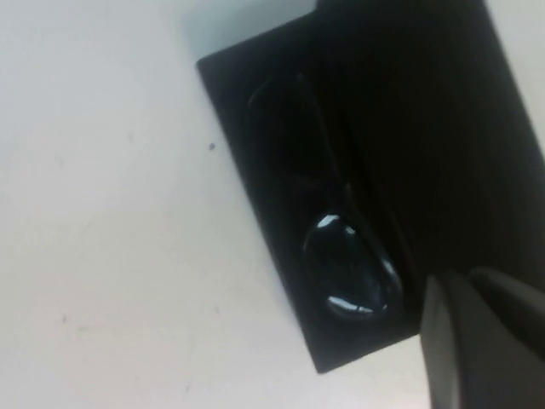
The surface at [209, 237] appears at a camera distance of 29.1 cm.
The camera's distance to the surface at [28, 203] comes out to 29.7 cm.
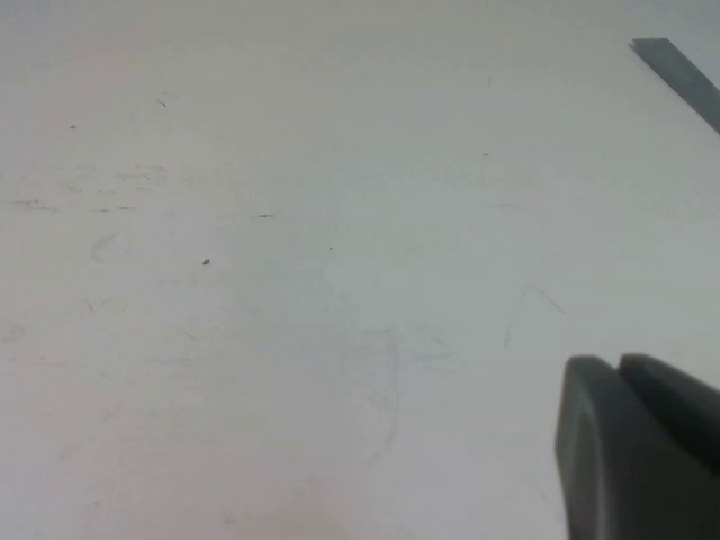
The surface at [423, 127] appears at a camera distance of 49.1 cm.
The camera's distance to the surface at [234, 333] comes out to 33.5 cm.
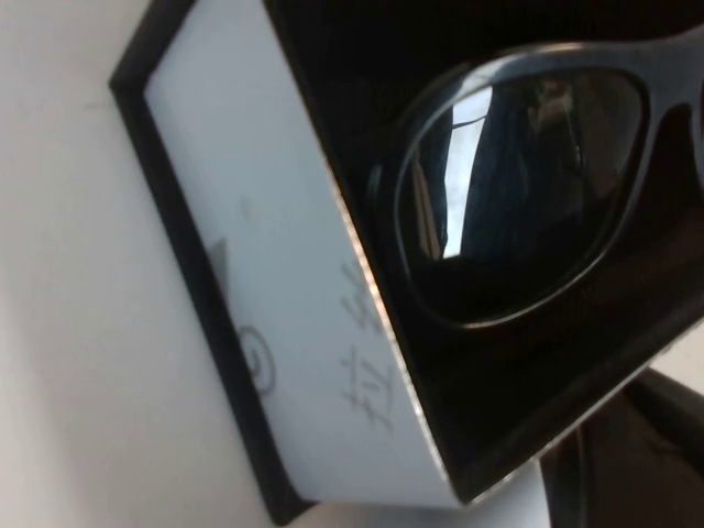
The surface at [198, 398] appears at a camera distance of 8.7 cm.
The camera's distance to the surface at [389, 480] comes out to 7.0 cm.
